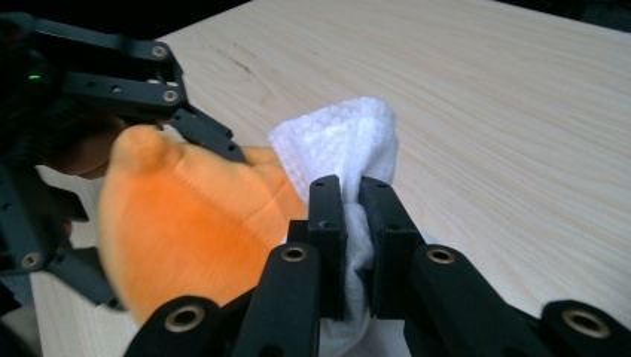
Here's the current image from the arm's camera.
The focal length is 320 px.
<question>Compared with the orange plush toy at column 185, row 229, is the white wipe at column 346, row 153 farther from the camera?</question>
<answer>Yes.</answer>
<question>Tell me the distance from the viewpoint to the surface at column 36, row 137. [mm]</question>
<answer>Roughly 136 mm.</answer>
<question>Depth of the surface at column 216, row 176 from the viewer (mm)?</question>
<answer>Roughly 112 mm.</answer>
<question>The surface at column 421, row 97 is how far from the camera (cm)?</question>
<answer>Roughly 32.1 cm.</answer>
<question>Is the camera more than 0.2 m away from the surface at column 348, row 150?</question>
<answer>No.</answer>
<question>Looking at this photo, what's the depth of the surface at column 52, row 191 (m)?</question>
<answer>Roughly 0.145 m.</answer>
